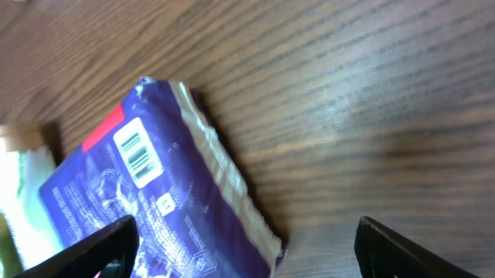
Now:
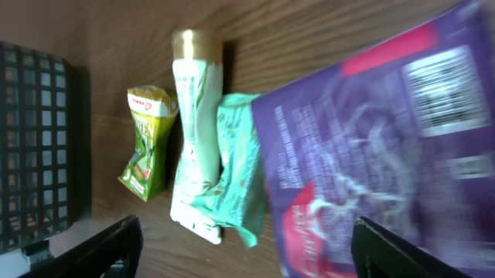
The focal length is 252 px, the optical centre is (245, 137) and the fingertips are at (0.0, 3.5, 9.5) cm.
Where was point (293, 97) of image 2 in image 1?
[62, 177]
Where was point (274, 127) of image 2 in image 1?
[58, 206]
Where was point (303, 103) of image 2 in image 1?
[68, 180]
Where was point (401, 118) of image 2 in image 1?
[123, 177]
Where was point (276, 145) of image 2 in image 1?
[63, 222]
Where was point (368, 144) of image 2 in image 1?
[116, 202]
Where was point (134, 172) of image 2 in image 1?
out of view
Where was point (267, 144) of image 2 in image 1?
[59, 223]
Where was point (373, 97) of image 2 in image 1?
[104, 165]
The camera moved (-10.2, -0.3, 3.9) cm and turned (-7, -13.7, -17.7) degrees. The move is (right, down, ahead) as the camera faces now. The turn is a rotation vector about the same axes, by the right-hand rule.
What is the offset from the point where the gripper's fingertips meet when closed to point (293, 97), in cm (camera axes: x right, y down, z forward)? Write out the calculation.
In image 1: (62, 177)
Lens distortion: small
Corrected for the turn = (62, 177) rotated by (7, 13.7, 17.7) degrees = (142, 102)
Shift in x = 142 − 293 = -151 px
Pixels from centre = 142 − 245 = -103 px
Depth = (focal length × move right − pixels from centre × move ahead) ÷ shift = (252 × (-10.2) − (-103) × 3.9) ÷ (-151) = (-2570.4 − (-401.7)) ÷ (-151) = -2168.7 ÷ (-151) = 14.4 cm
Right of the camera = (x − centre x) × depth ÷ focal length = (293 − 245) × 14.4 ÷ 252 = 2.7 cm
Down from the camera = (y − centre y) × depth ÷ focal length = (97 − 137) × 14.4 ÷ 252 = -2.3 cm
From the fingertips = (right, down, depth) − fingertips = (2.7, -2.3, 14.4) − (0.0, 3.5, 9.5) = (2.7, -5.8, 4.9) cm
Between the fingers? no
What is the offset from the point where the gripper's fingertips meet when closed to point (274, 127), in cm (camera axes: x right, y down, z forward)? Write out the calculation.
In image 1: (58, 206)
Lens distortion: small
Corrected for the turn = (58, 206) rotated by (7, 13.7, 17.7) degrees = (134, 125)
Shift in x = 134 − 274 = -140 px
Pixels from centre = 134 − 245 = -111 px
Depth = (focal length × move right − pixels from centre × move ahead) ÷ shift = (252 × (-10.2) − (-111) × 3.9) ÷ (-140) = (-2570.4 − (-432.9)) ÷ (-140) = -2137.5 ÷ (-140) = 15.3 cm
Right of the camera = (x − centre x) × depth ÷ focal length = (274 − 245) × 15.3 ÷ 252 = 1.8 cm
Down from the camera = (y − centre y) × depth ÷ focal length = (127 − 137) × 15.3 ÷ 252 = -0.6 cm
From the fingertips = (right, down, depth) − fingertips = (1.8, -0.6, 15.3) − (0.0, 3.5, 9.5) = (1.8, -4.1, 5.8) cm
Between the fingers? no
